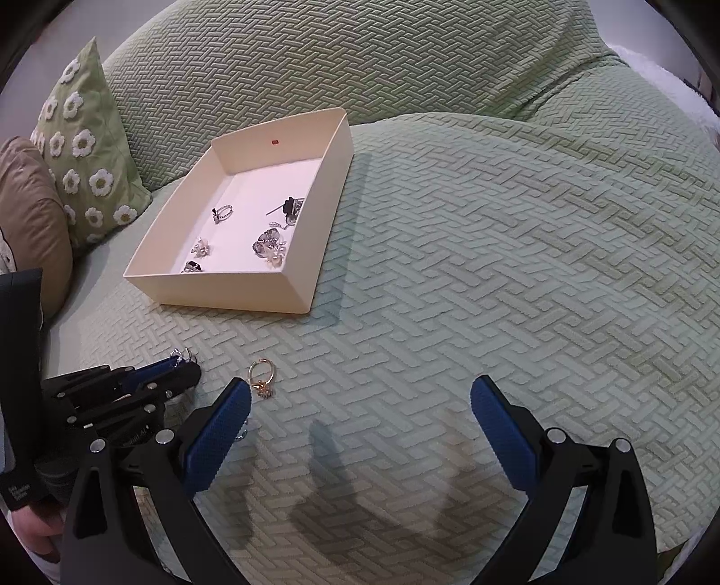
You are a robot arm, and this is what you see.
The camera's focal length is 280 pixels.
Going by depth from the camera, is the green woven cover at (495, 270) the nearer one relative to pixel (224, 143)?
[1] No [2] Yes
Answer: 2
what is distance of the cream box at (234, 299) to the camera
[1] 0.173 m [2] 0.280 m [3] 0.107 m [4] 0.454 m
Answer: 1
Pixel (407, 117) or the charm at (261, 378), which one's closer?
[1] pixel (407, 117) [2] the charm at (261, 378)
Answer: 2
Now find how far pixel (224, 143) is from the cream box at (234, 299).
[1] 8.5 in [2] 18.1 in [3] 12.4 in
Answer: 1
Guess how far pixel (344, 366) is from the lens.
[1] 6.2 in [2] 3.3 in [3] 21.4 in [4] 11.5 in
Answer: 1
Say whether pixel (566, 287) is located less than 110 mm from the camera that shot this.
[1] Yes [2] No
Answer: 2
